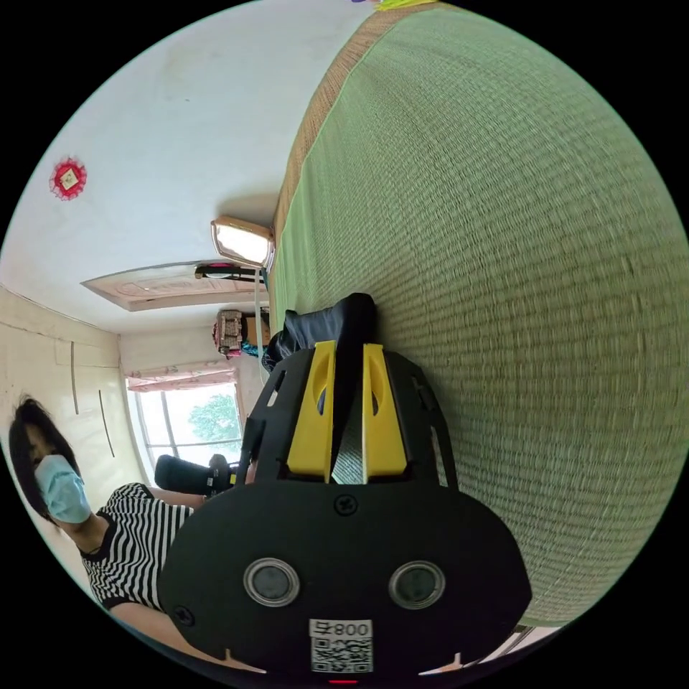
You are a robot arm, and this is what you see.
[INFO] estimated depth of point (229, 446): 3.131 m
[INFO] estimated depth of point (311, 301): 0.445 m
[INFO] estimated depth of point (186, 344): 2.721 m
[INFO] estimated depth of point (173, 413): 2.671 m
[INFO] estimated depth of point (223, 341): 2.396 m
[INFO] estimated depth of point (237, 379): 3.094 m
